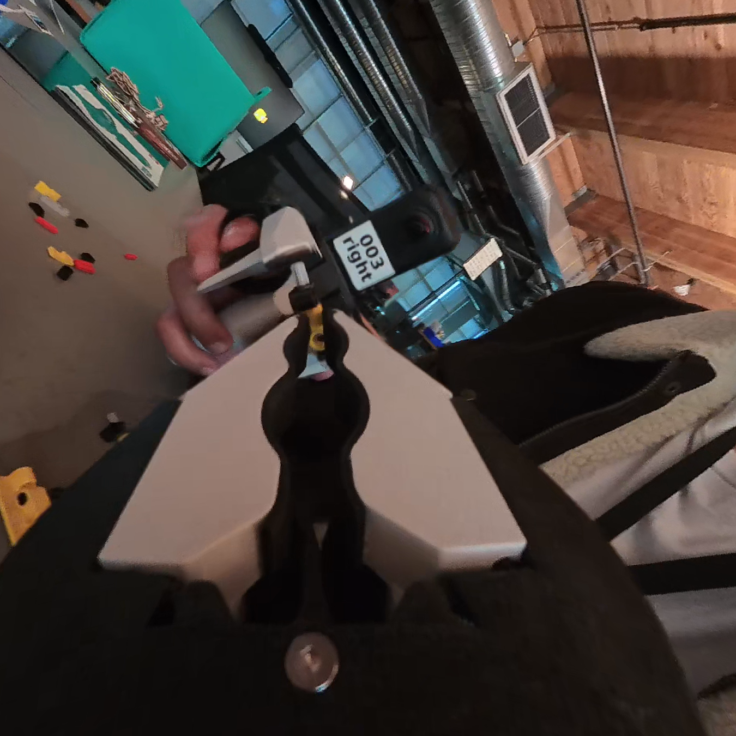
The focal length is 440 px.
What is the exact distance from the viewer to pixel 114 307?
31.3cm

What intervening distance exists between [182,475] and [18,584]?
0.086 ft

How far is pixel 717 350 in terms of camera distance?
31.3 centimetres

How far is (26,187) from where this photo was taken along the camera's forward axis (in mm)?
316

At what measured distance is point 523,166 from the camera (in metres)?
4.079

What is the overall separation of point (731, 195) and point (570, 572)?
4674 mm

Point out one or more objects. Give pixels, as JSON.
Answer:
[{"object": "small Lego assembly", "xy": [314, 332]}]

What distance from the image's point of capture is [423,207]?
0.899 feet

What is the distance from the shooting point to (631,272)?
193.41 inches

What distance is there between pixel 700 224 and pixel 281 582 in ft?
16.570

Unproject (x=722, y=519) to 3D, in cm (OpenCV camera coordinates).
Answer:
(20.5, 8.8, 28.7)

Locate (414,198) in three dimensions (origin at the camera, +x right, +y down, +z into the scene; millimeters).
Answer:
(26, -106, 273)

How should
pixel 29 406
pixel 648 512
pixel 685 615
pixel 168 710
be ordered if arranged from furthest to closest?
pixel 648 512
pixel 685 615
pixel 29 406
pixel 168 710

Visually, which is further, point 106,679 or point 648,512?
point 648,512

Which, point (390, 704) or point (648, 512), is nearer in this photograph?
point (390, 704)

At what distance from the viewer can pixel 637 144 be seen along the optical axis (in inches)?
139.55

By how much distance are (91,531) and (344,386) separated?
0.060 metres

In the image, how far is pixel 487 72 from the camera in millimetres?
3563
